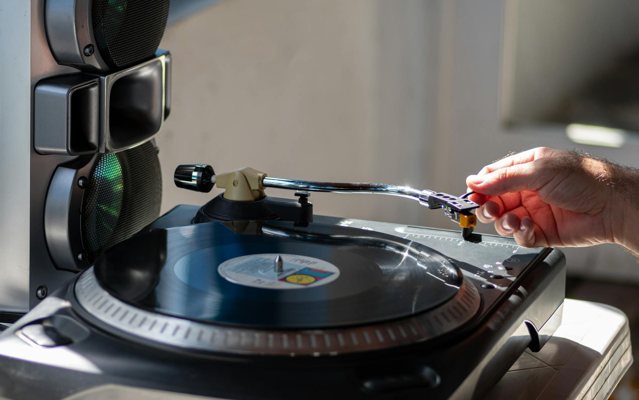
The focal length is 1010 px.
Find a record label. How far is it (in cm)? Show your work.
Location: (276, 279)
Edges: (217, 270), (338, 273)
Apparent size = sqrt((338 - 217)**2 + (273 - 270)**2) = 121 px
Physical size ~ 9.9 cm
Depth = focal length * physical size / apparent size = 1010 * 9.9 / 121 = 82.6 cm
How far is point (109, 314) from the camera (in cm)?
75.1
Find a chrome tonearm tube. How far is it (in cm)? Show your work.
Location: (259, 182)
Edges: (175, 174), (477, 205)
Apparent size = sqrt((477 - 175)**2 + (205 - 174)**2) = 304 px
Physical size ~ 29.2 cm
Depth = focal length * physical size / apparent size = 1010 * 29.2 / 304 = 97.0 cm
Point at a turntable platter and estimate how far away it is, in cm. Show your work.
Location: (274, 298)
Edges: (73, 288), (479, 295)
Apparent size = sqrt((479 - 73)**2 + (295 - 288)**2) = 406 px
Physical size ~ 31.5 cm
Depth = focal length * physical size / apparent size = 1010 * 31.5 / 406 = 78.4 cm
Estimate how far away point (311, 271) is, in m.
0.833
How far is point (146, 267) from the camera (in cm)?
82.5
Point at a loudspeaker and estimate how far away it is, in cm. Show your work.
Location: (100, 203)
Edges: (49, 250), (156, 152)
Apparent size = sqrt((156 - 49)**2 + (250 - 152)**2) = 145 px
Physical size ~ 13.8 cm
Depth = focal length * physical size / apparent size = 1010 * 13.8 / 145 = 96.1 cm
